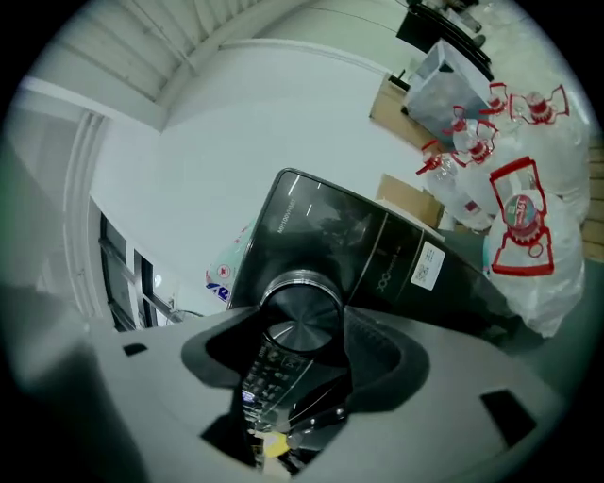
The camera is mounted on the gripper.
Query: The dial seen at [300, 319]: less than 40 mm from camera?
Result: no
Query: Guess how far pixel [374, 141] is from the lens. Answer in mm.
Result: 778 mm
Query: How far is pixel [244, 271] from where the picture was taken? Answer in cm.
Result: 11.6 cm
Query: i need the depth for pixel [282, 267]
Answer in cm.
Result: 11.3 cm
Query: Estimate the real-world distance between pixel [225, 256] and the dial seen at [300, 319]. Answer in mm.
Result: 186 mm
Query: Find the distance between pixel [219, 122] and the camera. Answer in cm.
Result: 78.7 cm
